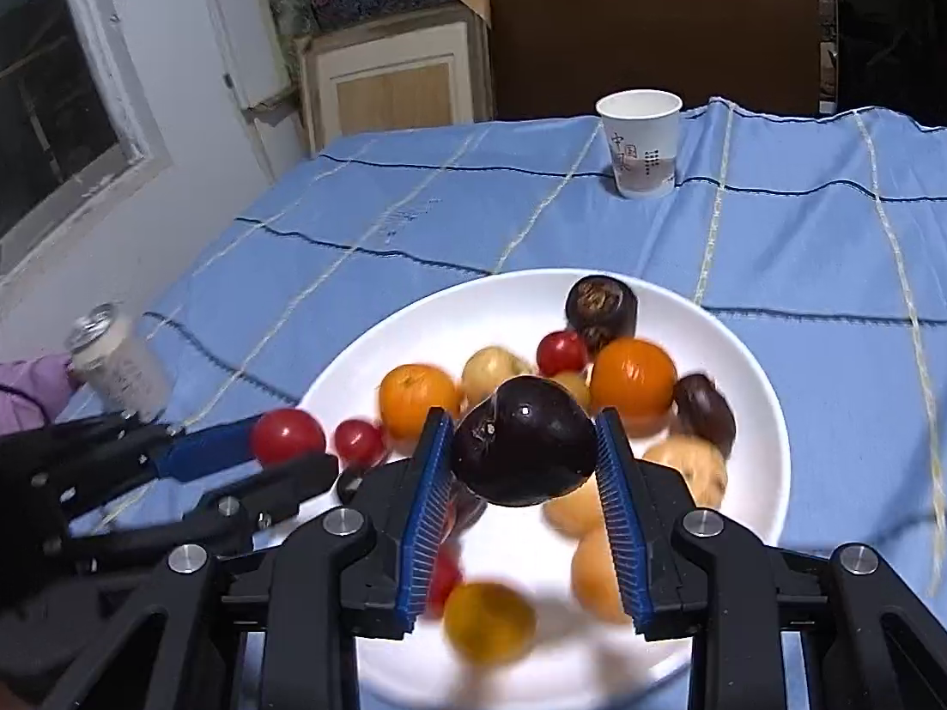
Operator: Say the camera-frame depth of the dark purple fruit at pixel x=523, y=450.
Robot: 10.7 centimeters.
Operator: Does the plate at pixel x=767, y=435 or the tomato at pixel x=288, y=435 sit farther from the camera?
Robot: The plate.
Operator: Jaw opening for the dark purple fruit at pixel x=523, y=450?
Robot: 3.1 centimeters.
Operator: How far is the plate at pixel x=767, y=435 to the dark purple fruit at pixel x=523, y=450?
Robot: 16.3 centimeters.
